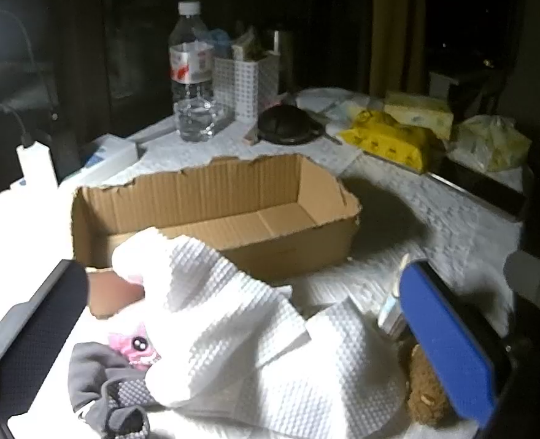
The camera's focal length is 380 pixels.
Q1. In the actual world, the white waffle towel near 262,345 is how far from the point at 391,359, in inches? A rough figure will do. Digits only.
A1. 4

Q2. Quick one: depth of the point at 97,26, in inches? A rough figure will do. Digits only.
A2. 19

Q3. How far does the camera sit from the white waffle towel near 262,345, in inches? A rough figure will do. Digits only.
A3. 10

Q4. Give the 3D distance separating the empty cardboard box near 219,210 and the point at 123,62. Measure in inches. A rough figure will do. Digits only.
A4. 14

